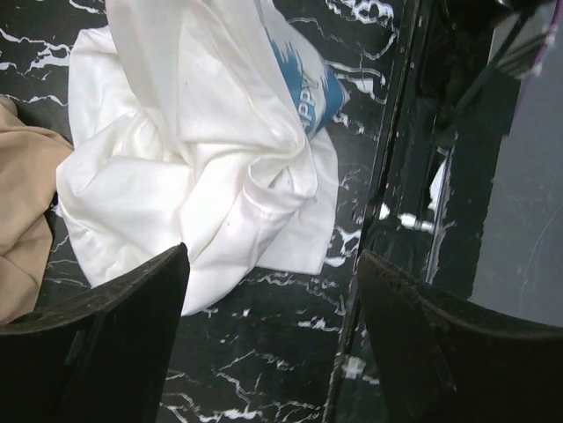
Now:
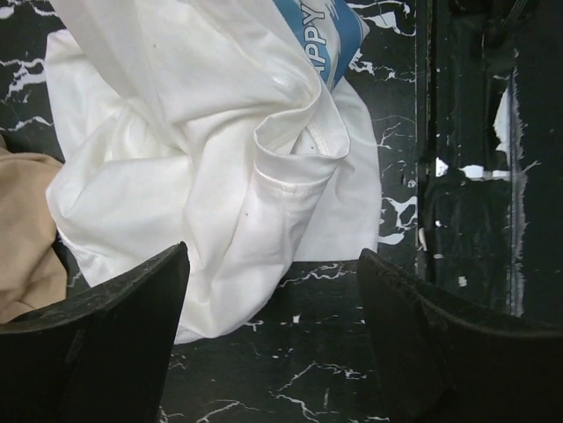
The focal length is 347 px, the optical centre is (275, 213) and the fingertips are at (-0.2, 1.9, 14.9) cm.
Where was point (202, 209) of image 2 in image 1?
[193, 212]
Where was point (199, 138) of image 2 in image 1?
[204, 158]
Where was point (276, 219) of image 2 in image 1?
[251, 233]
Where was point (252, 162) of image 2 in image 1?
[241, 186]
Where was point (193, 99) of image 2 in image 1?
[206, 129]
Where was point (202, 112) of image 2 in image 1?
[211, 140]
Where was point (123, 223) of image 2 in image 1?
[123, 209]
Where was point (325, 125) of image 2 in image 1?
[301, 168]
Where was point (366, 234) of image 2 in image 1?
[315, 254]
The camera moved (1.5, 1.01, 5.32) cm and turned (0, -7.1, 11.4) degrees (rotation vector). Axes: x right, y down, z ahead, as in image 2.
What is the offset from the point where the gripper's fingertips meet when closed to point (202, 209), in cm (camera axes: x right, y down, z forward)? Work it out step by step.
Same point in image 1: (193, 212)
Lens distortion: small
Without the rotation = (193, 212) rotated by (0, 7.1, -11.4) degrees = (238, 224)
Disparity in x = 238 - 202 = 36 px
Pixels from centre = 238 - 275 = -37 px
Depth = (focal length × move right - pixels from centre × move ahead) / disparity = (347 × 1.5 - (-37) × 5.32) / 36 = (520.5 - (-196.84)) / 36 = 717.34 / 36 = 19.9 cm
Right of the camera = (x - centre x) × depth / focal length = (202 - 275) × 19.9 / 347 = -4.2 cm
Down from the camera = (y - centre y) × depth / focal length = (209 - 213) × 19.9 / 347 = -0.2 cm
From the fingertips = (right, down, depth) - fingertips = (-4.2, -0.2, 19.9) - (-0.2, 1.9, 14.9) = (-4.0, -2.1, 5.0) cm
Would the fingertips close on that exact spot? no
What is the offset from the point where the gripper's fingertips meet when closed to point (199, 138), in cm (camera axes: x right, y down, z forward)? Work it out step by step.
Same point in image 1: (204, 158)
Lens distortion: small
Without the rotation = (204, 158) rotated by (0, 7.1, -11.4) degrees = (238, 170)
Disparity in x = 238 - 199 = 39 px
Pixels from centre = 238 - 275 = -37 px
Depth = (focal length × move right - pixels from centre × move ahead) / disparity = (347 × 1.5 - (-37) × 5.32) / 39 = (520.5 - (-196.84)) / 39 = 717.34 / 39 = 18.4 cm
Right of the camera = (x - centre x) × depth / focal length = (199 - 275) × 18.4 / 347 = -4.0 cm
Down from the camera = (y - centre y) × depth / focal length = (138 - 213) × 18.4 / 347 = -4.0 cm
From the fingertips = (right, down, depth) - fingertips = (-4.0, -4.0, 18.4) - (-0.2, 1.9, 14.9) = (-3.8, -5.9, 3.5) cm
Would the fingertips close on that exact spot? no
